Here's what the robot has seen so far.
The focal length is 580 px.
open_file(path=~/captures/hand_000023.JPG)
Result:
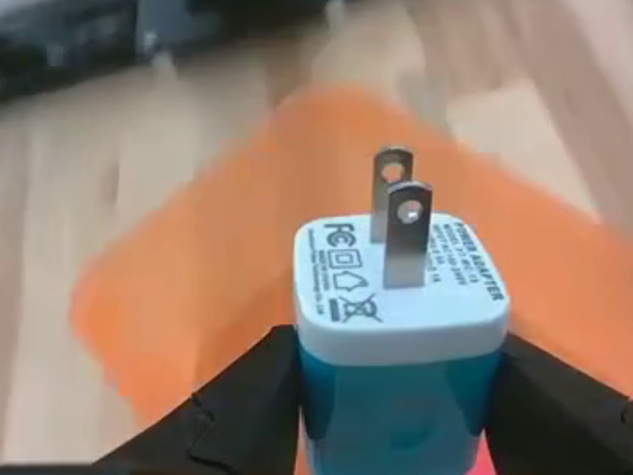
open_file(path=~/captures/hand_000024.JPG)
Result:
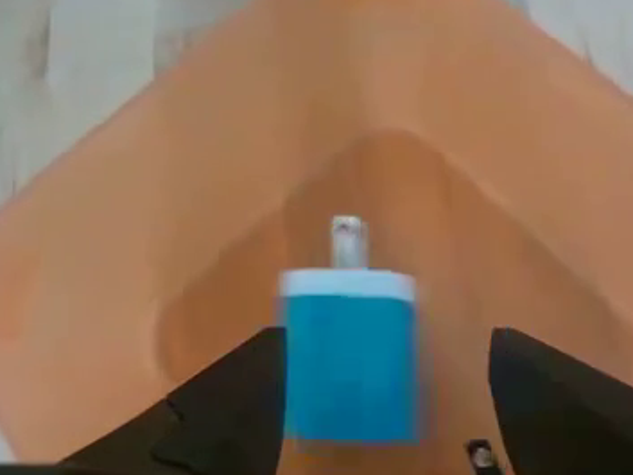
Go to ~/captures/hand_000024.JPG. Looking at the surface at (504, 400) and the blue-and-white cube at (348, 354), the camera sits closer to the surface at (504, 400).
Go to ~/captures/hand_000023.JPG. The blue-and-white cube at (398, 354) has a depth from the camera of 9 cm.
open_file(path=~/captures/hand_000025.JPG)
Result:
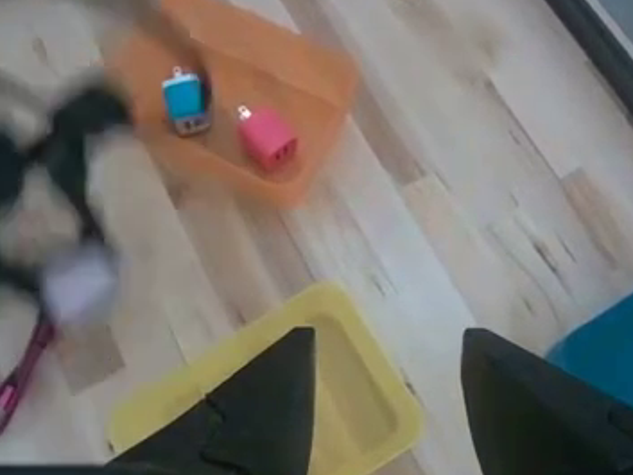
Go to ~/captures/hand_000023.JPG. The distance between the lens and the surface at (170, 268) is 28 cm.
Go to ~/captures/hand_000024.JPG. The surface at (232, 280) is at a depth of 18 cm.
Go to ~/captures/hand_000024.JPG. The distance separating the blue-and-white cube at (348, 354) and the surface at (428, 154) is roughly 7 cm.
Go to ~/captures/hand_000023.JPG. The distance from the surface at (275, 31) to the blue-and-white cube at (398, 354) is 31 cm.
